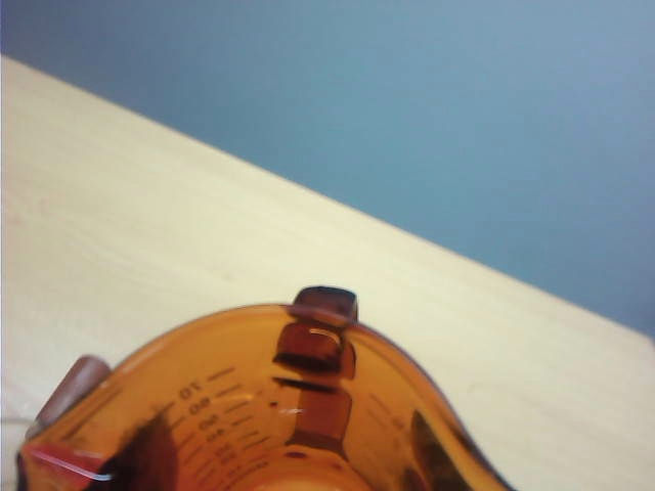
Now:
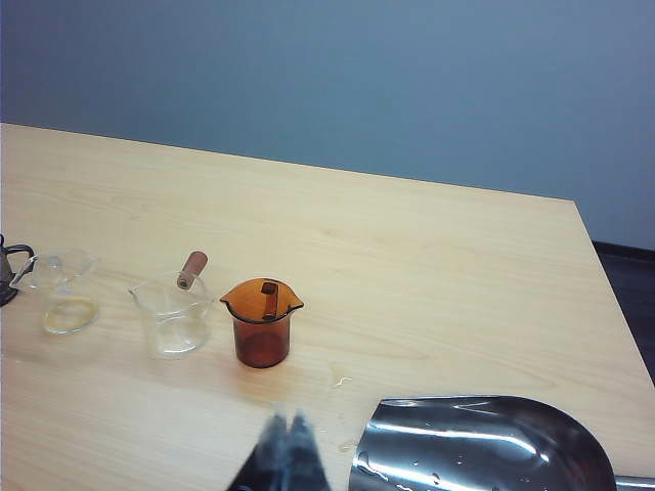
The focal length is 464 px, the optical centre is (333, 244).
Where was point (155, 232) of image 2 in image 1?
[42, 262]
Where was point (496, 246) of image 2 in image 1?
[570, 406]
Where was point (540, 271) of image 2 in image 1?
[633, 472]
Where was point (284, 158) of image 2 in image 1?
[267, 143]
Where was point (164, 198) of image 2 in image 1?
[82, 197]
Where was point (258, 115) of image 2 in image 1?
[250, 87]
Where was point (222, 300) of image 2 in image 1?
out of view
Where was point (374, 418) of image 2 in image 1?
out of view
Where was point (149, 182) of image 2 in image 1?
[69, 161]
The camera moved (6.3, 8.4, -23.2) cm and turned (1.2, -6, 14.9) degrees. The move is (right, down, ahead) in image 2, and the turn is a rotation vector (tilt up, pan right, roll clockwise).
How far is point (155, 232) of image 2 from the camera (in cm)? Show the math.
Match in image 1: (42, 262)
Lens distortion: small
Without the rotation = (42, 262) rotated by (-1.2, 6, -14.9) degrees = (119, 335)
Parallax in y = 335 - 232 = 103 px
Pixels from centre = 335 - 244 = 91 px
Depth = (focal length * move down - pixels from centre * move ahead) / parallax = (464 * 8.4 - 91 * (-23.2)) / 103 = (3897.6 - (-2111.2)) / 103 = 6008.8 / 103 = 58.3 cm
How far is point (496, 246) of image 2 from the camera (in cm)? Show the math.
Match in image 1: (570, 406)
Lens distortion: small
Without the rotation = (570, 406) rotated by (-1.2, 6, -14.9) degrees = (675, 350)
Parallax in x = 675 - 496 = 179 px
Pixels from centre = 675 - 333 = 342 px
Depth = (focal length * move right - pixels from centre * move ahead) / parallax = (464 * 6.3 - 342 * (-23.2)) / 179 = (2923.2 - (-7934.4)) / 179 = 10857.6 / 179 = 60.7 cm
